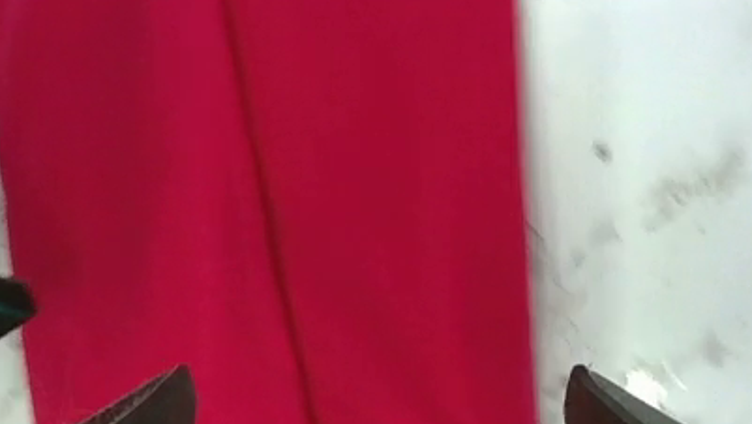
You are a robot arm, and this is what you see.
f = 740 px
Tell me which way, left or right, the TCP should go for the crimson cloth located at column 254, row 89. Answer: left
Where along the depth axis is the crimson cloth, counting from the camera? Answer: 27 centimeters
